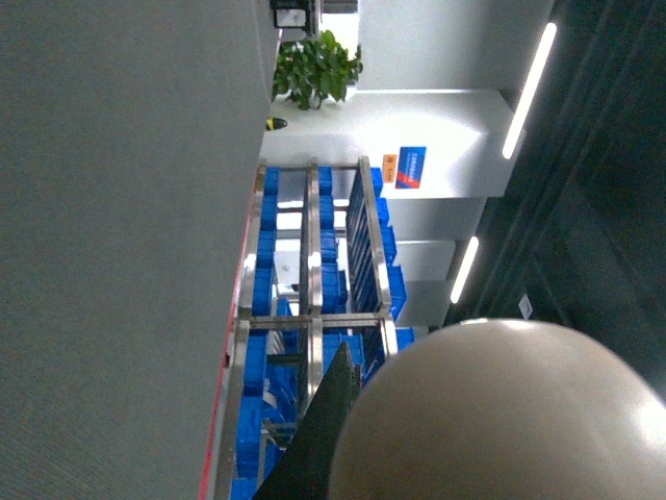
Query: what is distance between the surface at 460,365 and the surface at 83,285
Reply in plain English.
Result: The segment joining the surface at 460,365 and the surface at 83,285 has a length of 0.282 metres.
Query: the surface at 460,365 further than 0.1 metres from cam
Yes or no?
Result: no
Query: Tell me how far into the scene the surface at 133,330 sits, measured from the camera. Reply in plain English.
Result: The range from the camera to the surface at 133,330 is 0.349 metres.
